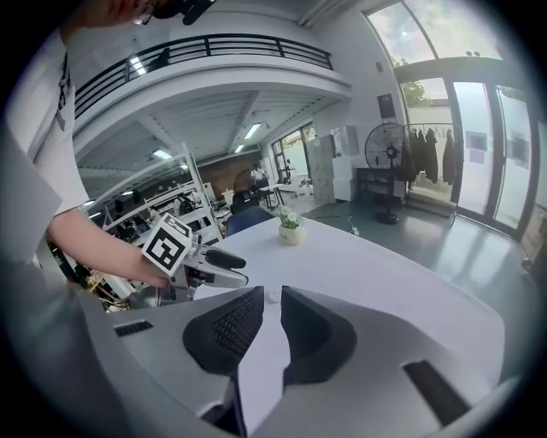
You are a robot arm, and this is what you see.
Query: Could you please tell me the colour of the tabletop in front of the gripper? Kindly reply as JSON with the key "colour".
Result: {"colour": "white"}
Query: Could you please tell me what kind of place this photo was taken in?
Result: An indoor workshop or lab
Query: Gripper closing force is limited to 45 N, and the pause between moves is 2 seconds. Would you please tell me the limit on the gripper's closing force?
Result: The gripper's closing force is limited to 45 N.
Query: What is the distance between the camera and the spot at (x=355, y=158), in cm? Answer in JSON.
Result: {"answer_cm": 252}
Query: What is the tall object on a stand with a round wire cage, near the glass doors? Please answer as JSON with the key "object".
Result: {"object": "pedestal fan"}
